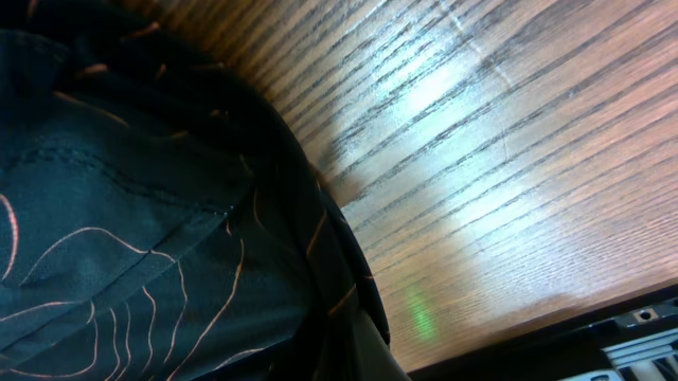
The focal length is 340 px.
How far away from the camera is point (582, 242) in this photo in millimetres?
143

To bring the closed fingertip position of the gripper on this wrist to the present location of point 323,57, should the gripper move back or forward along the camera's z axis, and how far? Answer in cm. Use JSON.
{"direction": "back", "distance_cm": 2.1}

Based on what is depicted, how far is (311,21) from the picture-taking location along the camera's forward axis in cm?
6.8

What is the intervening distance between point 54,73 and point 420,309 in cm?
16.7

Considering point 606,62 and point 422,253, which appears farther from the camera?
point 422,253

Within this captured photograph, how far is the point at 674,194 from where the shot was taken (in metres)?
0.124

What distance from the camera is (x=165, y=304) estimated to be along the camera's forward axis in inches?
4.88

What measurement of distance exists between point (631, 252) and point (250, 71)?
0.180 metres

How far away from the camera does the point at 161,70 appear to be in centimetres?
7.2

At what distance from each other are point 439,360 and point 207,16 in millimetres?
241

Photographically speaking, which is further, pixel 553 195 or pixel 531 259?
pixel 531 259

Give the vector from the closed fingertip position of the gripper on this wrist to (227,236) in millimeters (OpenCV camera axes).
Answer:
(-33, -20, 11)

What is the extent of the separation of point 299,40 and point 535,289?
168mm

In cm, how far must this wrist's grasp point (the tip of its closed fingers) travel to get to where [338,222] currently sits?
2.6

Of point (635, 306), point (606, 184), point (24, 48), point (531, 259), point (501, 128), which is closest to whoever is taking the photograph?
point (24, 48)

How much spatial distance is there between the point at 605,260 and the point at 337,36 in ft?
0.535

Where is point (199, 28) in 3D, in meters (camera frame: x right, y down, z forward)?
(-0.027, -0.032, 0.068)

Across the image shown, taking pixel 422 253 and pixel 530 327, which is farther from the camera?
pixel 530 327

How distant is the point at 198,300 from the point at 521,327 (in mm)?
186

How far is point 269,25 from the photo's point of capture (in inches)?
2.69

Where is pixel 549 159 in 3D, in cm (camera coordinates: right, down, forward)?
(6.5, -0.9, 10.4)

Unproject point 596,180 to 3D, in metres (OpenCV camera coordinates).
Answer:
(0.087, -0.003, 0.114)

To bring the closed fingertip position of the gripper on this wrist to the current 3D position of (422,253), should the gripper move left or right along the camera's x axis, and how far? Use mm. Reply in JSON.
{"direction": "right", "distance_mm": 34}

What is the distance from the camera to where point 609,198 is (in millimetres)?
122

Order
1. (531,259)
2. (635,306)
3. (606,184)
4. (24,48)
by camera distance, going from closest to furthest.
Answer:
(24,48)
(606,184)
(531,259)
(635,306)

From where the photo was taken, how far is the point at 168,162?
8.1 cm

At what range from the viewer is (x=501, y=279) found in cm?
15.9
